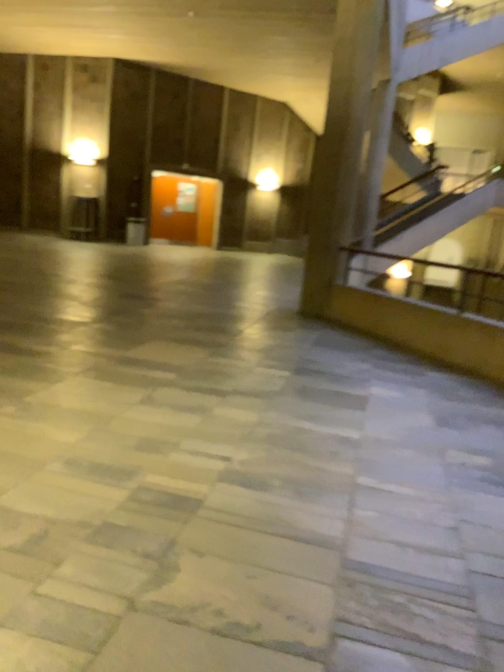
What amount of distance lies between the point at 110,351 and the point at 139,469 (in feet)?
6.52

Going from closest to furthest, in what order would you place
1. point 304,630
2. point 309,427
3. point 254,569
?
point 304,630 < point 254,569 < point 309,427

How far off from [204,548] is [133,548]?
246 millimetres

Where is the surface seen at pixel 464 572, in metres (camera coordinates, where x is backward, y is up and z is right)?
(-2.01, -0.87, 0.76)

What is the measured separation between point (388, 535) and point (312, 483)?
46 cm

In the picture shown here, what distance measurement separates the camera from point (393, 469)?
2777 millimetres

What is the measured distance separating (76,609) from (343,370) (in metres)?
3.12

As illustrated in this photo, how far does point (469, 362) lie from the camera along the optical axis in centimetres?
500

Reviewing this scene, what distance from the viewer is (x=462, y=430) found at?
3.45 metres

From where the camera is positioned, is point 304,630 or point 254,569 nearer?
point 304,630

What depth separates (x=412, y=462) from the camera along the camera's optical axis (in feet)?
9.50

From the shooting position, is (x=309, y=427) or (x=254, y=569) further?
(x=309, y=427)

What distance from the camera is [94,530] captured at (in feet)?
6.70

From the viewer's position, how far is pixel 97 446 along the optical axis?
8.98 ft

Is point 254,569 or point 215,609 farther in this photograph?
point 254,569

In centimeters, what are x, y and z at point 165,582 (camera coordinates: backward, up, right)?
(-179, -81, -27)

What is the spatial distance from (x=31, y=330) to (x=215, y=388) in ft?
6.45

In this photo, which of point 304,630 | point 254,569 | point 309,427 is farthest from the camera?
point 309,427

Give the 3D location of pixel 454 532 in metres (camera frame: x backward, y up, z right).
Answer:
(-2.26, -0.82, 0.81)

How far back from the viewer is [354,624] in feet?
5.52

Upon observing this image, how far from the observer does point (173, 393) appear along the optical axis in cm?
357

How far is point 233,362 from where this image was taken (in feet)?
14.4

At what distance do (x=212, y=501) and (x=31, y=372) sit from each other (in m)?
1.99
